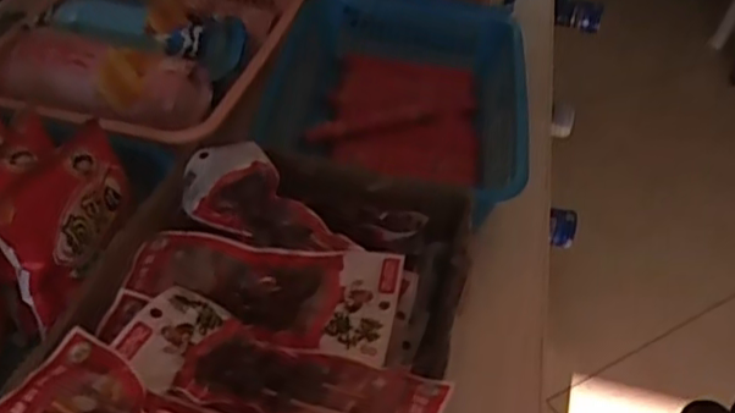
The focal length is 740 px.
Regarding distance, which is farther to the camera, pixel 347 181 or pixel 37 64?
pixel 37 64

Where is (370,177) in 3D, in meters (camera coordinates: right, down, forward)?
(0.003, -0.023, 0.606)

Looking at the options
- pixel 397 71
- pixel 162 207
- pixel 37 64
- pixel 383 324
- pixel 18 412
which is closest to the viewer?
pixel 18 412

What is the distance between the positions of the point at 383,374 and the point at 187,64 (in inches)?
14.52

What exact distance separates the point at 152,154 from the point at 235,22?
17.4 cm

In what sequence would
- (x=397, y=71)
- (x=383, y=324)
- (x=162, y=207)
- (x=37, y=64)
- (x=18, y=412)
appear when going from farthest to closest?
(x=397, y=71)
(x=37, y=64)
(x=162, y=207)
(x=383, y=324)
(x=18, y=412)

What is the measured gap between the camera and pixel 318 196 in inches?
22.97

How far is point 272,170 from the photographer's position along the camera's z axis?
585 millimetres

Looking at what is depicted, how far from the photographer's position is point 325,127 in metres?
0.75

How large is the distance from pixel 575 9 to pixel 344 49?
1.764ft

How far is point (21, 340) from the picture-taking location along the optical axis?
57.9 cm

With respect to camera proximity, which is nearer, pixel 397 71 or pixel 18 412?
pixel 18 412

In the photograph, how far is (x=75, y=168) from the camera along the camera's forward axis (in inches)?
20.91

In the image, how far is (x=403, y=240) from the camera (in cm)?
58.3

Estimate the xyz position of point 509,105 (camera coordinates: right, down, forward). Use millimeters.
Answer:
(155, -109, 802)

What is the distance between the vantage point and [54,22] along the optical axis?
0.74m

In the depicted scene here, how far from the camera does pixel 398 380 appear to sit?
1.499 ft

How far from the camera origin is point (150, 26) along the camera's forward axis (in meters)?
0.73

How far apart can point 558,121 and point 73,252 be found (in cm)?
89.2

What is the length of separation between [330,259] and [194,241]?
100 mm

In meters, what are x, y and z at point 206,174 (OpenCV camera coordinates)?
(-0.125, -0.025, 0.584)

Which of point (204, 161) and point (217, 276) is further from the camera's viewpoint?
point (204, 161)

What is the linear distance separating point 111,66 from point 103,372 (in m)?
0.33
